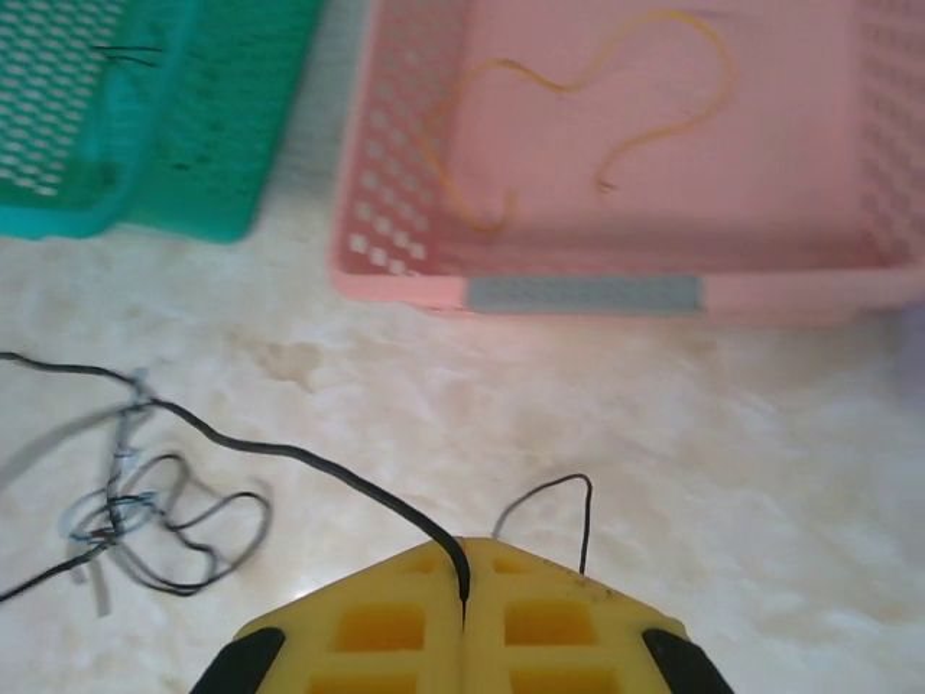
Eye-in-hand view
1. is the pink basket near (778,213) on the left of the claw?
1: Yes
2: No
2
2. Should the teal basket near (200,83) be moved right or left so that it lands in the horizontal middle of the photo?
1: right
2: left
1
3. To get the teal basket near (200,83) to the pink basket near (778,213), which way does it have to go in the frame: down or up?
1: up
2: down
2
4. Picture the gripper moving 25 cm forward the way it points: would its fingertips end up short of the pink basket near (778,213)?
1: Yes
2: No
2
